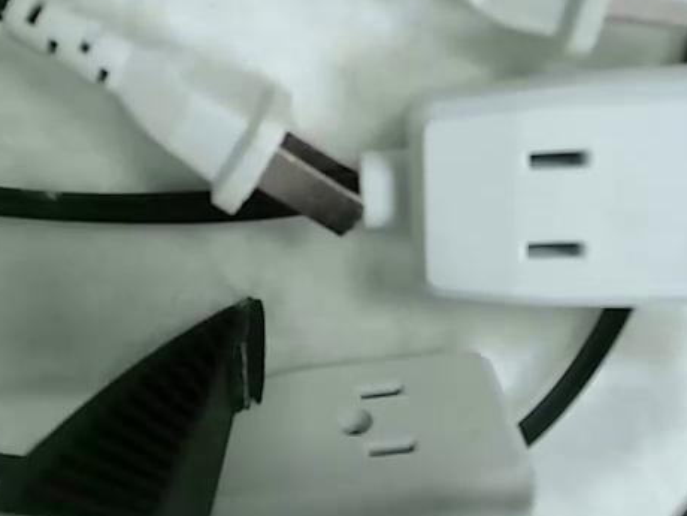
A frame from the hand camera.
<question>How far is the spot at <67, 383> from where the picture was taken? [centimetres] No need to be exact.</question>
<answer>13cm.</answer>
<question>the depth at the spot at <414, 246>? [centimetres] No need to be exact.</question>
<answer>10cm.</answer>
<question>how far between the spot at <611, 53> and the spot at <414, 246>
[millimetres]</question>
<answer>41mm.</answer>
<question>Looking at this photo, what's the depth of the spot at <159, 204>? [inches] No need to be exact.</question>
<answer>4in.</answer>
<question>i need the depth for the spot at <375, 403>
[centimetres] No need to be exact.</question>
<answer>11cm.</answer>
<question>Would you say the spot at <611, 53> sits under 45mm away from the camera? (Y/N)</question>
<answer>N.</answer>
